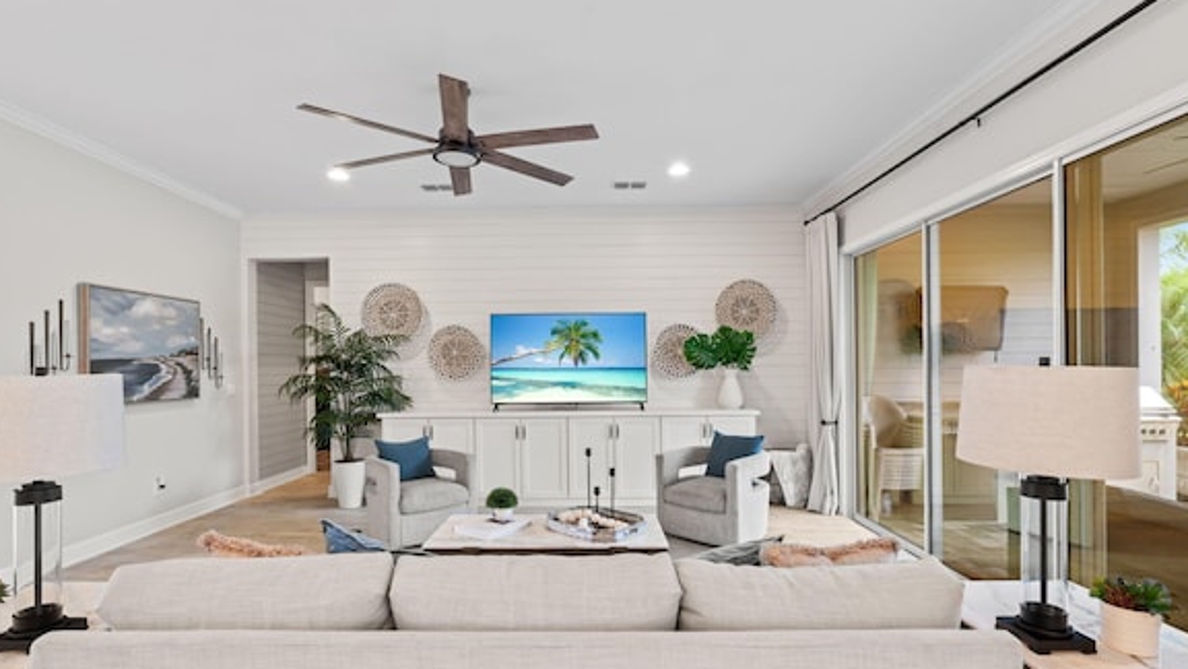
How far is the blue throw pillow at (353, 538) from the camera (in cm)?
196.5
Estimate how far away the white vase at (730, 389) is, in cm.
544.9
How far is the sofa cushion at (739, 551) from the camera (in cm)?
179.5
